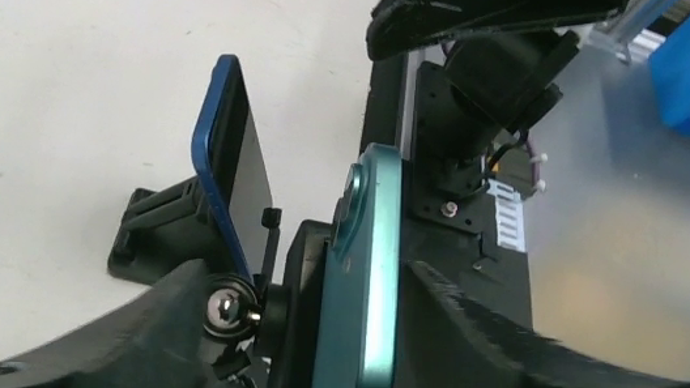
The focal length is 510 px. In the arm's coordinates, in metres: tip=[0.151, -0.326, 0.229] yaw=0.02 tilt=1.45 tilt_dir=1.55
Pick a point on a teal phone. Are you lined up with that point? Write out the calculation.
Teal phone: at (349, 284)
Spot straight below the gripper: (276, 313)
Offset right in the picture ≈ 0.005 m
Offset up in the picture ≈ -0.013 m (as if seen from straight overhead; perspective puts the point's pixel above the landing spot)
Picture right, in the arm's axes = (cos(yaw), sin(yaw)) = (cos(0.02), sin(0.02)) = (1.000, 0.020)
Picture up, in the arm's axes = (-sin(yaw), cos(yaw)) = (-0.020, 1.000)
Move = offset right * picture right + offset up * picture up = 0.005 * (1.000, 0.020) + (-0.013) * (-0.020, 1.000) = (0.005, -0.013) m
New position = tip + move = (0.151, -0.326) + (0.005, -0.013) = (0.156, -0.339) m
Length of the move = sqrt(0.005^2 + (-0.013)^2) = 0.014 m
Lined up (within 0.02 m)? 0.014 < 0.02, so yes
